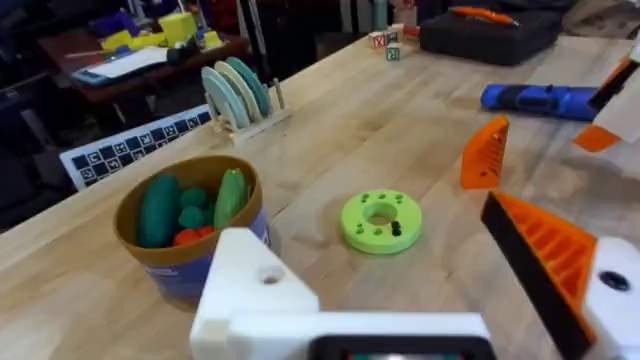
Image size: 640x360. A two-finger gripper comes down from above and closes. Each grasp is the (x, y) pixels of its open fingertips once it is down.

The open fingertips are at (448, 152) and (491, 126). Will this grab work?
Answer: No

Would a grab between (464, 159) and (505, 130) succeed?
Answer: Yes

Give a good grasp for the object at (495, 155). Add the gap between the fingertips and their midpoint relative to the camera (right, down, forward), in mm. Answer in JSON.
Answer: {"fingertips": [[457, 156], [513, 133]], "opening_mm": 79, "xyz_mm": [190, -43, 409]}

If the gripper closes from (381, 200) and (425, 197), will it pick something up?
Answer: No

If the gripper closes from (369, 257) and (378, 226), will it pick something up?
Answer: Yes

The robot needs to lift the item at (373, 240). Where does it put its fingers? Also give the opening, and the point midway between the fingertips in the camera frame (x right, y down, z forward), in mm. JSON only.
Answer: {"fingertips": [[383, 223], [431, 220]], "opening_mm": 51, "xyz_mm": [99, 42, 401]}

